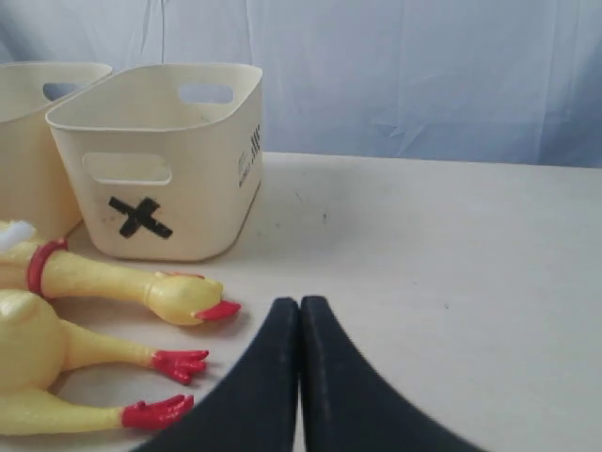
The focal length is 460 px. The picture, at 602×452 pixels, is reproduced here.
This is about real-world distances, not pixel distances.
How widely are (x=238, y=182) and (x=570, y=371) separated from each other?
0.333 metres

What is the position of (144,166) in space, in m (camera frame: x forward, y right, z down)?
(0.628, -0.210, -0.054)

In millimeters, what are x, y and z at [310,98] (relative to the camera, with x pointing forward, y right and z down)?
(807, 20, -188)

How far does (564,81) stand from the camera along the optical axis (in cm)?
69.7

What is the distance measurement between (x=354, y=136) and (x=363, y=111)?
48mm

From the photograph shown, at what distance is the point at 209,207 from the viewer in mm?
446

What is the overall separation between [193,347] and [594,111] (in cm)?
68.0

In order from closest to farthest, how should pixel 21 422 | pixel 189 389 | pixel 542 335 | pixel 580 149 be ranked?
1. pixel 21 422
2. pixel 189 389
3. pixel 542 335
4. pixel 580 149

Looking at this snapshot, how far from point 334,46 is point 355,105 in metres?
0.104

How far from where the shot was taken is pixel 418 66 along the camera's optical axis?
0.736 m

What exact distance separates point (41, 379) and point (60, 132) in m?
0.206

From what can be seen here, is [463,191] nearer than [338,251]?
No

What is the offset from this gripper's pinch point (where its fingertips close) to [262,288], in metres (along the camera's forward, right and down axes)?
(0.319, -0.034, 0.046)

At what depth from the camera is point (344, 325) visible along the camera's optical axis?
1.289 ft

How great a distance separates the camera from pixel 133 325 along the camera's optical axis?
1.317 ft

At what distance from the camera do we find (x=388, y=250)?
1.601 feet

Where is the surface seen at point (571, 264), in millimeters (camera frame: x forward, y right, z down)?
(458, 266, 56)

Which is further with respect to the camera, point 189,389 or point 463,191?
point 463,191

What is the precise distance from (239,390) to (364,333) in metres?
0.324

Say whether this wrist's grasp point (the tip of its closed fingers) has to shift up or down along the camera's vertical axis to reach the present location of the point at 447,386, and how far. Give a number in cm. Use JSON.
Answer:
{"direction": "down", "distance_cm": 9.8}

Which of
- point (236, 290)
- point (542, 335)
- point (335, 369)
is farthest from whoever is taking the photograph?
point (236, 290)

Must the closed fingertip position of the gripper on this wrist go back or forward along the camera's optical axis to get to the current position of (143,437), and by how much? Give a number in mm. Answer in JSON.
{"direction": "forward", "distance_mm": 189}

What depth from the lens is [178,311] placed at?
0.379 meters

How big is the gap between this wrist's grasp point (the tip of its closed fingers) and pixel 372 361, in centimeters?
26.1

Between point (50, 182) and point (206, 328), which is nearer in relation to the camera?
point (206, 328)

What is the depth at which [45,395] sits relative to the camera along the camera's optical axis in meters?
0.315

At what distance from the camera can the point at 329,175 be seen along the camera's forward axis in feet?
2.130
